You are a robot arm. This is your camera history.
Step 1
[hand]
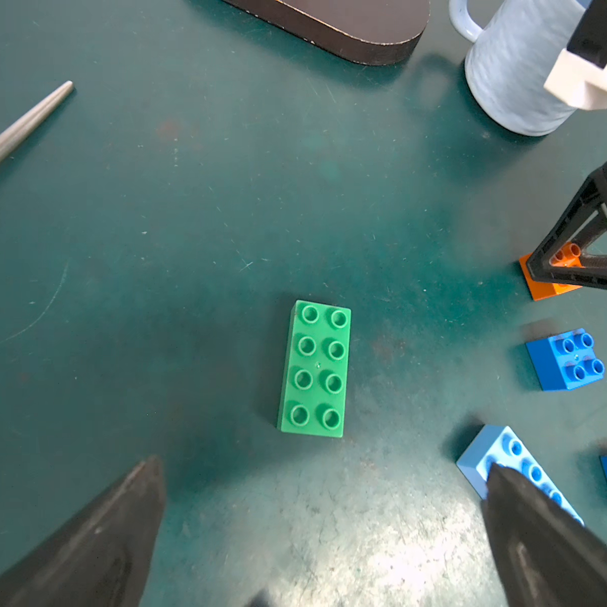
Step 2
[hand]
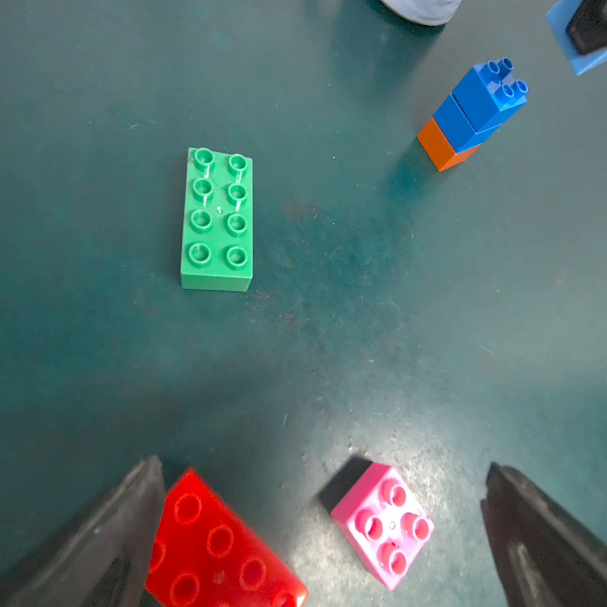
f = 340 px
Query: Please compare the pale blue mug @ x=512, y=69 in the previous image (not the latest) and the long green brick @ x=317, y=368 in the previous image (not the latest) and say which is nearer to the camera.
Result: long green brick
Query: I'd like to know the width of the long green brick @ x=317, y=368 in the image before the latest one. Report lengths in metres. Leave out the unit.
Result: 0.03
